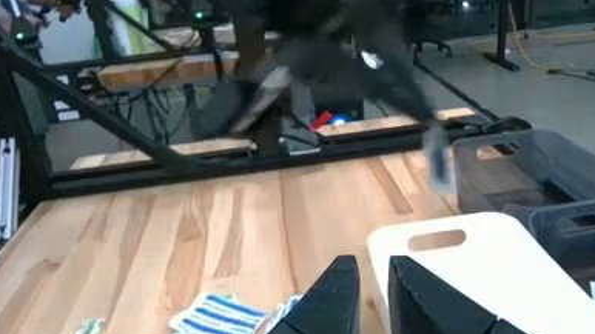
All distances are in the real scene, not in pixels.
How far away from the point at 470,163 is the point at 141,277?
42.2 cm

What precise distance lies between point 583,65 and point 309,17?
4.715m

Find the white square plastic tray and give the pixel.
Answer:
(501, 288)

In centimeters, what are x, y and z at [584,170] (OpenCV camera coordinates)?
(33.0, 0.3, 55.0)

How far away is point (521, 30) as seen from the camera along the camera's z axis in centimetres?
457.3

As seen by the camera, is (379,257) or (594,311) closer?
(594,311)

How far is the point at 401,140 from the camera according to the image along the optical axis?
83.7 cm

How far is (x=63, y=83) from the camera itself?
0.771 m

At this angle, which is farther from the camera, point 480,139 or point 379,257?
point 480,139

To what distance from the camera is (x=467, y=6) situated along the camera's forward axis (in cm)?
453.1

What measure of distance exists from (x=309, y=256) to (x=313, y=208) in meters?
0.118

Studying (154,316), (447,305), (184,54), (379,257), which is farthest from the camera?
(184,54)

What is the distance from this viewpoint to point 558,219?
446 mm

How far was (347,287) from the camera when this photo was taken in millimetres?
87

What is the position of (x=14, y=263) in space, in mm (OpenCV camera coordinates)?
(-347, 121, 637)

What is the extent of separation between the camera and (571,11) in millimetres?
4534

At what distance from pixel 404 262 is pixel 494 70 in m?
4.858

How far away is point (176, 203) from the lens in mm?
744
